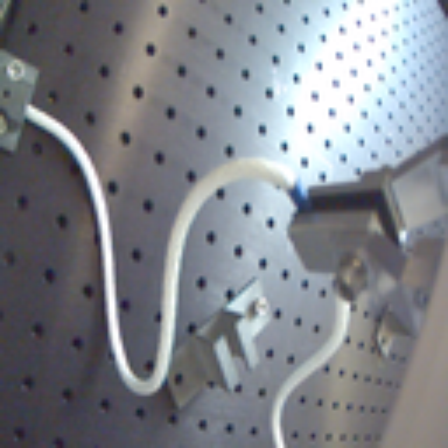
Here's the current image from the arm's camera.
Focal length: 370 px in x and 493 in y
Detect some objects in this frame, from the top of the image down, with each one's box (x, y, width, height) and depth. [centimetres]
- metal plate: [0, 0, 448, 448]; 23.2 cm
- metal bracket: [0, 49, 38, 105]; 17.1 cm
- metal bracket: [168, 280, 102, 130]; 23.6 cm

